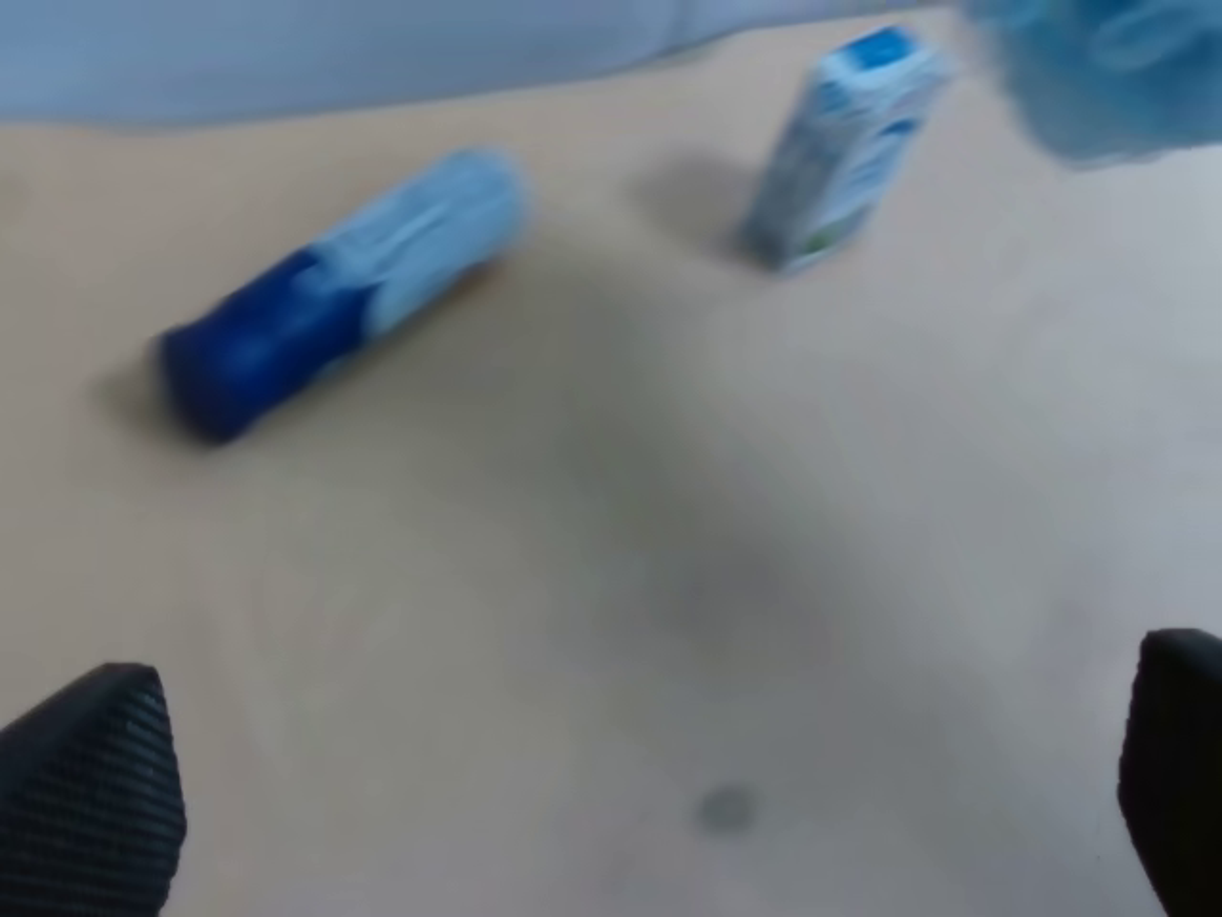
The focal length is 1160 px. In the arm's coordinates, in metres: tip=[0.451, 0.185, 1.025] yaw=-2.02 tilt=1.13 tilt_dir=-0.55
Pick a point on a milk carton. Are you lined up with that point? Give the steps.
Milk carton: pixel (867, 96)
Where the gripper would land if lowered straight down: below the picture
Offset right in the picture ~ 0.146 m
Offset up in the picture ~ 0.393 m
Picture right, in the arm's axes = (cos(yaw), sin(yaw)) = (cos(-2.02), sin(-2.02)) = (-0.434, -0.901)
Picture up, in the arm's axes = (-sin(yaw), cos(yaw)) = (0.901, -0.434)
Move = offset right * picture right + offset up * picture up = 0.146 * (-0.434, -0.901) + 0.393 * (0.901, -0.434) = (0.291, -0.302) m
Goal = tip + move = (0.451, 0.185) + (0.291, -0.302) = (0.742, -0.117) m
Length of the move = sqrt(0.291**2 + (-0.302)**2) = 0.419 m
Lined up (within 0.02 m)? 0.419 >= 0.02, so no
